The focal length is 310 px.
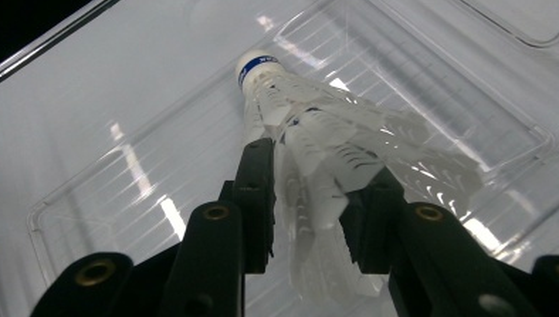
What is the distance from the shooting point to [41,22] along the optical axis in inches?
9.75

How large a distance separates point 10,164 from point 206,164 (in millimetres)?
143

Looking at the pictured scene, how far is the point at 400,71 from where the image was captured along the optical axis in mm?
176

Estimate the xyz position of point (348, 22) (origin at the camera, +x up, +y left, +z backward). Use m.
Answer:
(0.086, -0.044, -0.194)

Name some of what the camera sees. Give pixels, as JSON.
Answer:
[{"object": "shuttlecock", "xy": [321, 137]}]

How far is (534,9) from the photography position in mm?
173

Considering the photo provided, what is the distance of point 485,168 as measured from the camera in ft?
0.491

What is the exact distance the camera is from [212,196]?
0.170 metres

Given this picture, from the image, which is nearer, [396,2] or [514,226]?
[514,226]

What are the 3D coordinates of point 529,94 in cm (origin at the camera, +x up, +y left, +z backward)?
(3.3, -12.9, -15.8)

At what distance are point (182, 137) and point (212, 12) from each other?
97 millimetres

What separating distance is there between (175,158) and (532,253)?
0.606ft

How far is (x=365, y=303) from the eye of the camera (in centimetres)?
13.2

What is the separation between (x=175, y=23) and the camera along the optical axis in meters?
0.221

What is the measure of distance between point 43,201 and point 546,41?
30.7 centimetres

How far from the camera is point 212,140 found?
18.3 centimetres

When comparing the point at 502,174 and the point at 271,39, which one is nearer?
the point at 502,174

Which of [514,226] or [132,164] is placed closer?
[514,226]
